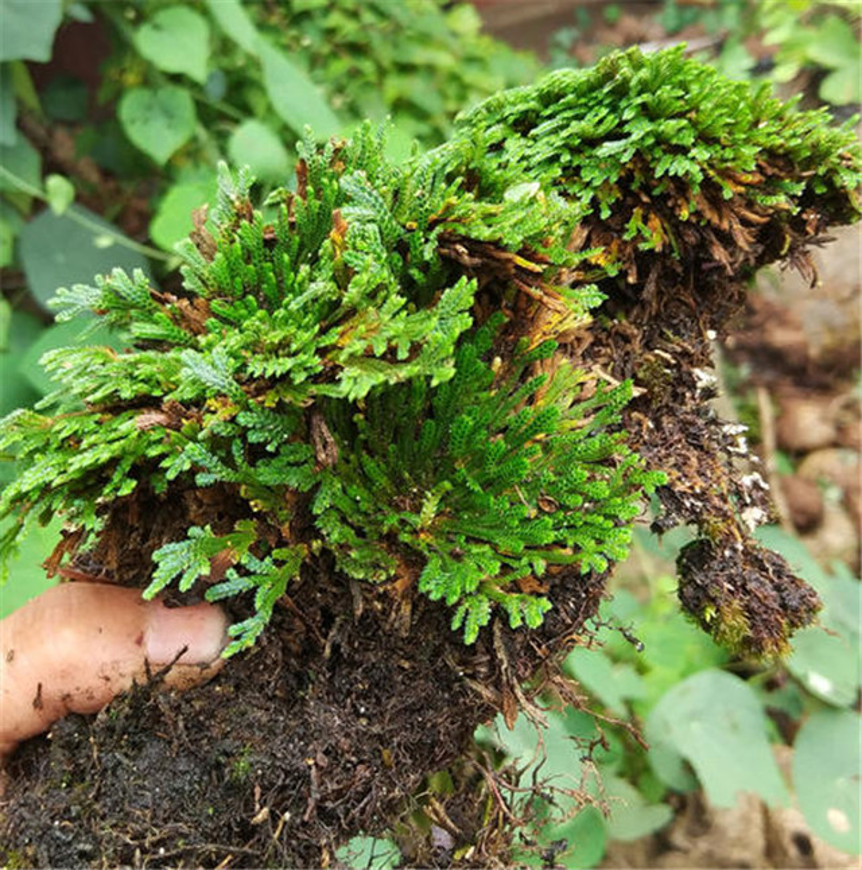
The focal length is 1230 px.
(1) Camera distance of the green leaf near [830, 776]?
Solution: Estimated at 40.7 centimetres.
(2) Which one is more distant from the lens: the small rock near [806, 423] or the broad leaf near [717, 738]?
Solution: The small rock is deeper.
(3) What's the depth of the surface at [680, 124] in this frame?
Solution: It's 28.4 centimetres away.
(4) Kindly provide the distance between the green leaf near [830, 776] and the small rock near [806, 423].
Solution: Roughly 22.4 centimetres.
